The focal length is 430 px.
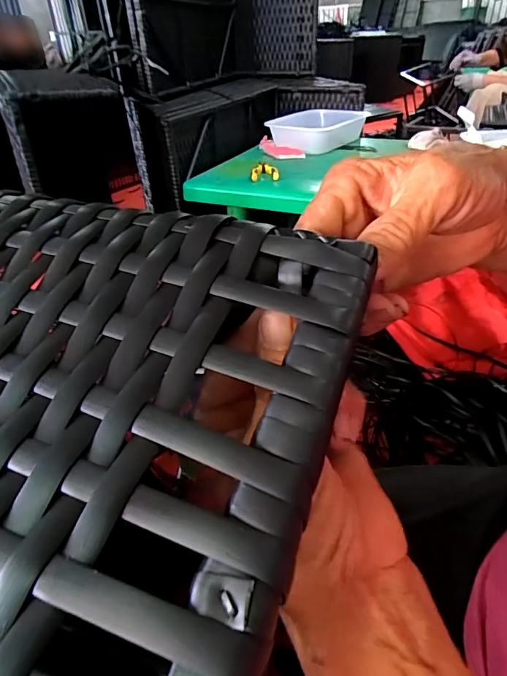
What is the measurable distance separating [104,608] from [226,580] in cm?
2.6

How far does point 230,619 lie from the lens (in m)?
0.09

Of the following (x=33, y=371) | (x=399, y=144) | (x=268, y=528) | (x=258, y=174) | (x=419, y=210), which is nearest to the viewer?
(x=268, y=528)

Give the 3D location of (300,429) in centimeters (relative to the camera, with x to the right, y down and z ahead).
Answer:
(1.2, 2.4, 11.1)

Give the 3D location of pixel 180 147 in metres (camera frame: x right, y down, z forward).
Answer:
(-0.169, -0.439, 0.980)

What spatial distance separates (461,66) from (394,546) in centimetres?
283.2

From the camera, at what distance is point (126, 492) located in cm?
10.5

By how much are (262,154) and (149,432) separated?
1.23 m

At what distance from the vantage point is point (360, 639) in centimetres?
14.1

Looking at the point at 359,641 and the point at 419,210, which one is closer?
the point at 359,641

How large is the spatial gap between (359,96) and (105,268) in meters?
1.38

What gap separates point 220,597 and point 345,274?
102 millimetres

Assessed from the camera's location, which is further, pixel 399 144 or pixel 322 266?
pixel 399 144

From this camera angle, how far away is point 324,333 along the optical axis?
0.13 m

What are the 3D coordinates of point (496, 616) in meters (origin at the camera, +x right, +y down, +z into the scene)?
(0.164, 0.188, 0.288)

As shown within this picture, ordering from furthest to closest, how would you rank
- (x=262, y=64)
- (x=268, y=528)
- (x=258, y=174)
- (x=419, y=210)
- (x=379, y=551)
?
1. (x=262, y=64)
2. (x=258, y=174)
3. (x=419, y=210)
4. (x=379, y=551)
5. (x=268, y=528)

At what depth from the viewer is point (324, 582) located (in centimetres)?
13.6

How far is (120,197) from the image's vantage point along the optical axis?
2570 mm

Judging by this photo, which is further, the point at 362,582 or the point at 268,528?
the point at 362,582

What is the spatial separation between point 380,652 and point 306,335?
0.356 feet

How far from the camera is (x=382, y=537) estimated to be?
0.16m

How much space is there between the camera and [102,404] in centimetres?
12.1

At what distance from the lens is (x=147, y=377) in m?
0.12
